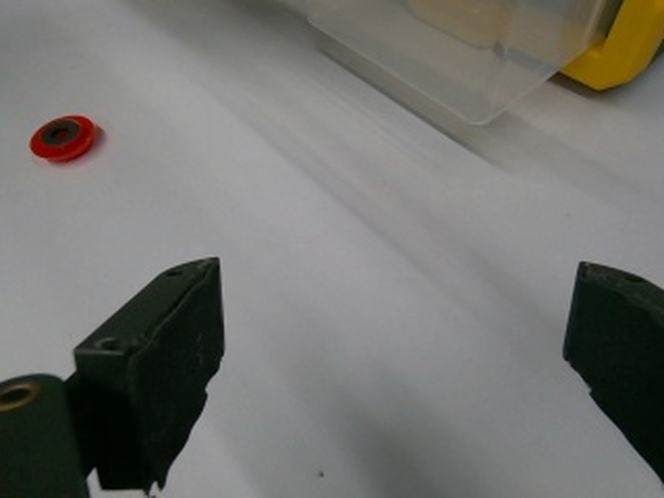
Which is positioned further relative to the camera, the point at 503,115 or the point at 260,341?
the point at 503,115

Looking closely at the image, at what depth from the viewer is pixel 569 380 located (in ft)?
0.461

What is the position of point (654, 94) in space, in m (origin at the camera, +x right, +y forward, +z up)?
(0.157, 0.212, 0.075)

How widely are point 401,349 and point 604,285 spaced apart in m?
0.079

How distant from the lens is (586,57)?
0.200m

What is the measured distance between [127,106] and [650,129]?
0.841 ft

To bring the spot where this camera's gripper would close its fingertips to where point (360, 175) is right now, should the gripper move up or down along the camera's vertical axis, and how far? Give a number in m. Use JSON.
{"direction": "up", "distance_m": 0.041}

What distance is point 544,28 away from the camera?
0.550 feet

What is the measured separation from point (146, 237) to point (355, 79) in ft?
0.430

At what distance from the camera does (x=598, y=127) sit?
202 mm

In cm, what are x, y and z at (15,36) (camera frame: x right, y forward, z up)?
(-20.0, 29.0, 13.4)

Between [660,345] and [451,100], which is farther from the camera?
[451,100]

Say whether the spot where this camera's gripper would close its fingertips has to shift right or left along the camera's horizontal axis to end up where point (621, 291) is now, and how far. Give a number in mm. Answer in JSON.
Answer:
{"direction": "right", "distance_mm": 39}

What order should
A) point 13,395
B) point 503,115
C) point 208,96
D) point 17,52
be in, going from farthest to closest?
point 17,52 > point 208,96 > point 503,115 > point 13,395

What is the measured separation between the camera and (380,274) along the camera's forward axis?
0.169 meters

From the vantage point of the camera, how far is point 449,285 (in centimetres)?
16.3

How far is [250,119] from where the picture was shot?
0.225 m

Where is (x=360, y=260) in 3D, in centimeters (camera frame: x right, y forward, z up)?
(1.1, 17.3, -0.4)

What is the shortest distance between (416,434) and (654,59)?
0.707 feet

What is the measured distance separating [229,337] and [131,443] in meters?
0.097

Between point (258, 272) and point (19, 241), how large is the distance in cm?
10.6

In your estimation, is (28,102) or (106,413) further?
(28,102)

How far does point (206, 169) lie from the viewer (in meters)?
0.208

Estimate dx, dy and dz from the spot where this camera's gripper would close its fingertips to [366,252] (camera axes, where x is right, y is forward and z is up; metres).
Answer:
(0.000, 0.063, 0.007)

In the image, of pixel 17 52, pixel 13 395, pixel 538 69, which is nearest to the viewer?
pixel 13 395

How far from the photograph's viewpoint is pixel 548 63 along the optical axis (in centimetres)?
18.5

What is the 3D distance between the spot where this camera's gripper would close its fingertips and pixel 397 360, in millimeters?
48
